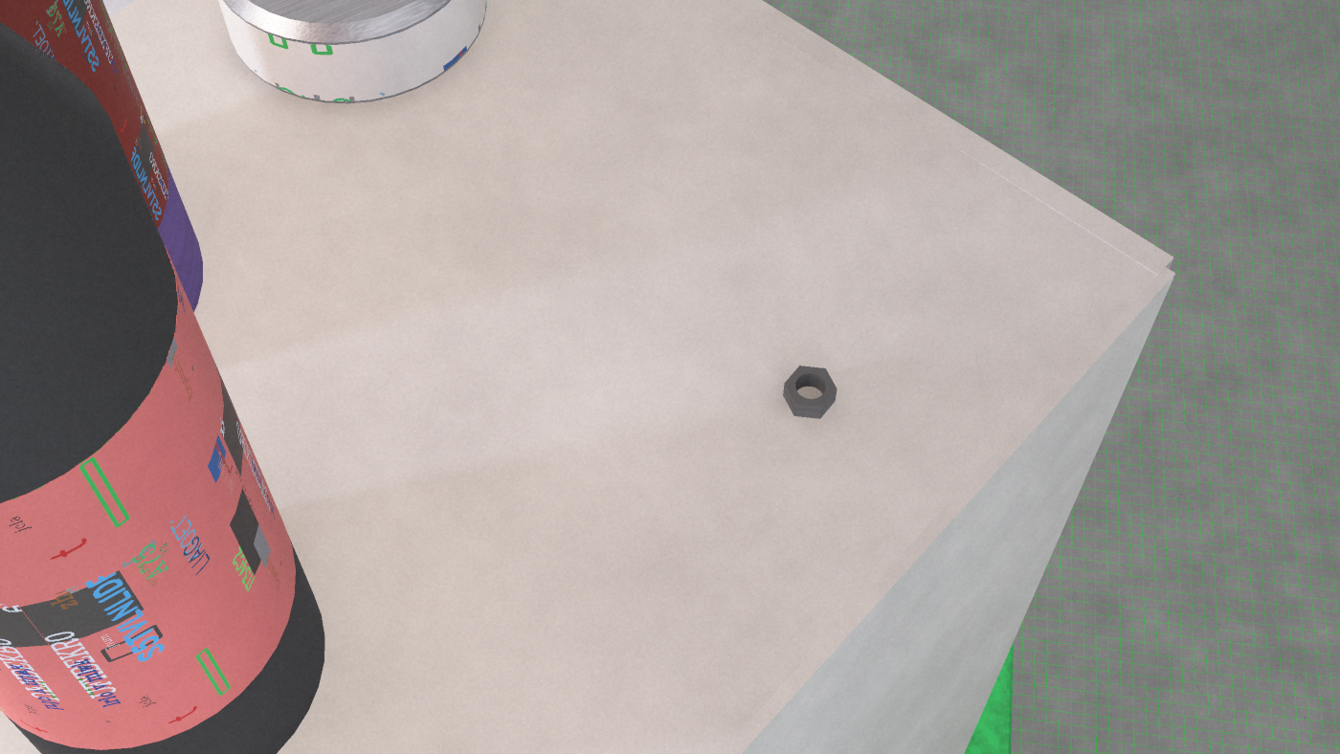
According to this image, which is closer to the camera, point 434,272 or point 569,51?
point 434,272

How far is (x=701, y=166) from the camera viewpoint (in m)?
0.507

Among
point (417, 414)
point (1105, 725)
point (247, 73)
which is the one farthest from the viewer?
point (1105, 725)

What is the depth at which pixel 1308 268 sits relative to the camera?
210.6 cm

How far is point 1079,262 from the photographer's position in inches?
19.16

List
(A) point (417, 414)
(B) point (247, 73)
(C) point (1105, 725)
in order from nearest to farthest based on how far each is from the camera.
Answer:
(A) point (417, 414) → (B) point (247, 73) → (C) point (1105, 725)

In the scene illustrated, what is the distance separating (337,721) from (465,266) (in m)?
0.144

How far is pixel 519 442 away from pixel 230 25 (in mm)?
172

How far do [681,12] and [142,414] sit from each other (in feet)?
0.997

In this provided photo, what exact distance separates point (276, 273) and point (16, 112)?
24.2 centimetres

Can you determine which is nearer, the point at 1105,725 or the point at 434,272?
the point at 434,272

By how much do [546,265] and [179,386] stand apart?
20.1 cm

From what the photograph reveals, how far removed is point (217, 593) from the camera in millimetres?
338

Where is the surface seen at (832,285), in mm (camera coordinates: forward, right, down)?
(482, 48, -27)

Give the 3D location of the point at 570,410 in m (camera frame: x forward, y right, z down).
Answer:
(0.458, -0.028, 0.010)

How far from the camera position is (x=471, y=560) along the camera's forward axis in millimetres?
433

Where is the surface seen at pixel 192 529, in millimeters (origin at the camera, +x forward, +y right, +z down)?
(318, -93, 30)

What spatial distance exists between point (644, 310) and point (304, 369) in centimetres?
9.9

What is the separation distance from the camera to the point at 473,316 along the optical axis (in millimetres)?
476

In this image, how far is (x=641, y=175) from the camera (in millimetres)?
505

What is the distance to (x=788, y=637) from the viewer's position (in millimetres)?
421

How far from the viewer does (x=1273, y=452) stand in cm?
195.7
